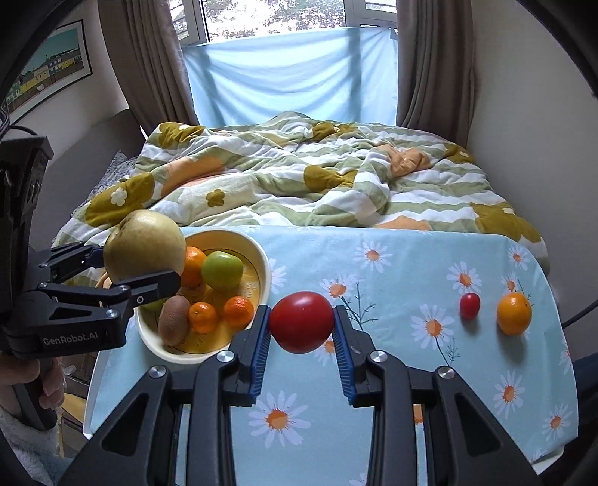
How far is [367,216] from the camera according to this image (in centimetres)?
58.0

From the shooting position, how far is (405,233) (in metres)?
0.331

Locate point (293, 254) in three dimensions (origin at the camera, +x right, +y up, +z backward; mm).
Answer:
(-8, 2, -327)

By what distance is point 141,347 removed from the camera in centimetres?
24.7

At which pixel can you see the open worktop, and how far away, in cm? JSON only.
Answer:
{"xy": [411, 262], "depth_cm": 29.7}

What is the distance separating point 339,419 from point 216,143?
0.908 meters

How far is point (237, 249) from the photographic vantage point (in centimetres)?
32.2

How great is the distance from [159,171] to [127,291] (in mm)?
829

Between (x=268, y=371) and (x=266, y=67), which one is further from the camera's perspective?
(x=266, y=67)

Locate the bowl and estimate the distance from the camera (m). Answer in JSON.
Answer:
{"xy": [258, 258], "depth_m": 0.292}

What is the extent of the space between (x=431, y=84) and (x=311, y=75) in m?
0.699

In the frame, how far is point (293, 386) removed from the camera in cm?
21.5

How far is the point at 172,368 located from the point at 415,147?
1055 mm

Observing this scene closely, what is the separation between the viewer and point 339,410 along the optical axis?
19.3 cm

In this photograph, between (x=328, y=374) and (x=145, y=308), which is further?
(x=145, y=308)

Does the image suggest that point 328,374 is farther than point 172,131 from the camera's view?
No

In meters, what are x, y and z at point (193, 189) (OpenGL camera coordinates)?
(-0.368, 0.228, -0.713)

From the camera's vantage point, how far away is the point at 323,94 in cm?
115.3

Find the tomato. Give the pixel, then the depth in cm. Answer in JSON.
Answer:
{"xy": [301, 322], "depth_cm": 9.9}

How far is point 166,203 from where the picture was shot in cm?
68.9
